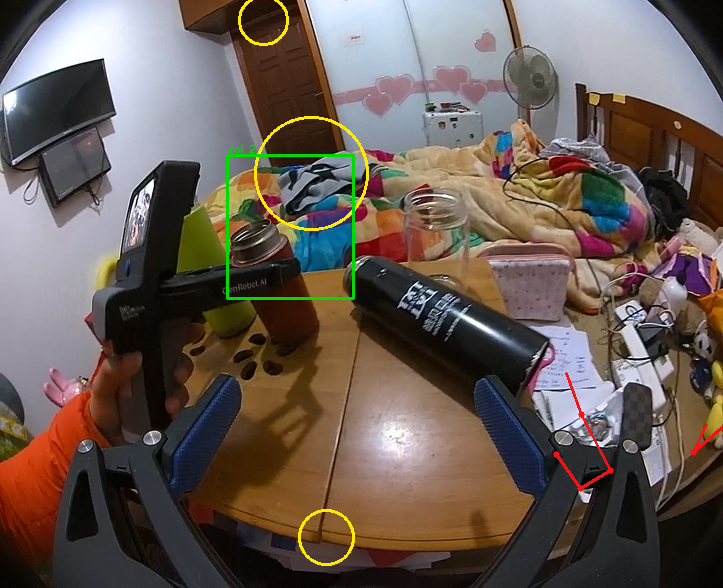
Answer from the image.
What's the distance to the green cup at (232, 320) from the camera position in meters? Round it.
0.32
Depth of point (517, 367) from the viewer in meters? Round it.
0.16
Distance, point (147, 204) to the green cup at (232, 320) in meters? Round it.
0.21
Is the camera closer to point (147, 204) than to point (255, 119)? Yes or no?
Yes
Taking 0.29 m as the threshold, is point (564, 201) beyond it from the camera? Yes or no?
Yes
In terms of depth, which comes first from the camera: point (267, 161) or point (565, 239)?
point (565, 239)
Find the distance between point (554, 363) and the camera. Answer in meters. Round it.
0.38
